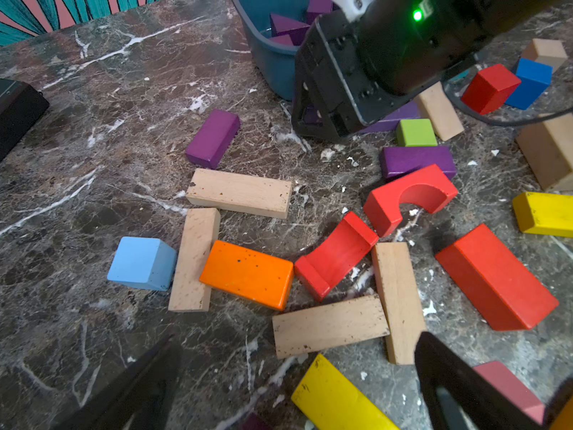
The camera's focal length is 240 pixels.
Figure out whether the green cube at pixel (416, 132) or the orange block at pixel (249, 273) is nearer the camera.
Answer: orange block
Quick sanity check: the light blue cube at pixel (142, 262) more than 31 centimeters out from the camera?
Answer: nope
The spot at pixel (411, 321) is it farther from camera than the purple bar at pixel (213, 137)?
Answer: nope
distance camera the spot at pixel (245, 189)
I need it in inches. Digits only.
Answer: 8.2
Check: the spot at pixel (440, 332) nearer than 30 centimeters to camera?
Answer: yep
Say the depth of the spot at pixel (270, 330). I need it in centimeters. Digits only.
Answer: 17.6
